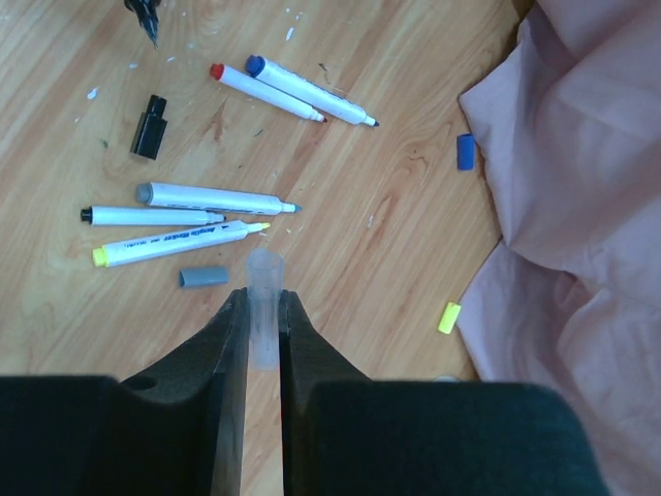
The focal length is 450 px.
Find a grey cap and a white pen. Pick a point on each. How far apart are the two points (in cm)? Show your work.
Grey cap: pixel (197, 276), depth ≈ 27.8 cm
White pen: pixel (160, 245), depth ≈ 25.9 cm
Gap in the image plane ≈ 2.6 cm
Depth gap = 27.8 − 25.9 = 1.9 cm
Total distance = √(gap in the image plane² + depth gap²) = √(2.6² + 1.9²) = 3.2 cm
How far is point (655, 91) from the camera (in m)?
0.315
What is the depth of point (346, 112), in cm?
30.2
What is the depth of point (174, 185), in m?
0.257
